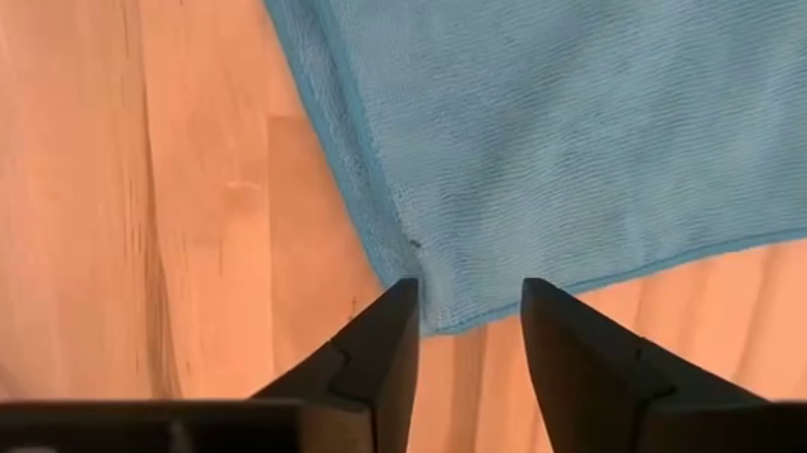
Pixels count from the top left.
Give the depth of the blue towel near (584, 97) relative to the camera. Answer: 18.8 cm
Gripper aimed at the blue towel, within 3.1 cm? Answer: no
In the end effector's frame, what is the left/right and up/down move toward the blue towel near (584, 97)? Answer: right: 4.7 cm; up: 3.1 cm
